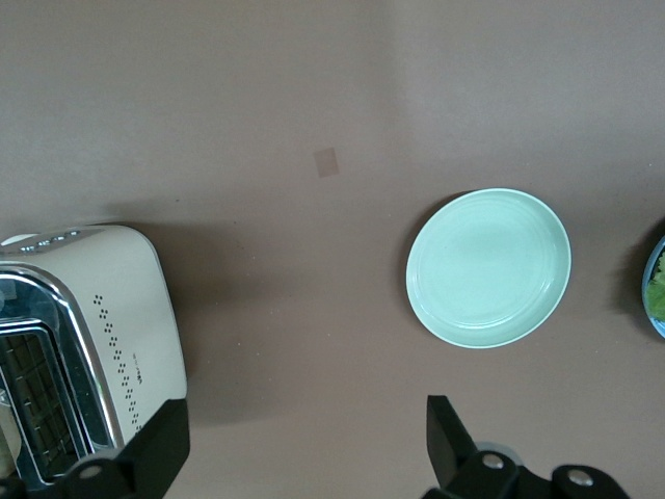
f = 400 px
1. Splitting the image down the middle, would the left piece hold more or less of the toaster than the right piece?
More
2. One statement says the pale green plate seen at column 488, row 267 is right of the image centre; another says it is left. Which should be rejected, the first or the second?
The second
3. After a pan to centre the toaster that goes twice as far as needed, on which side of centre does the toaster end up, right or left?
Right
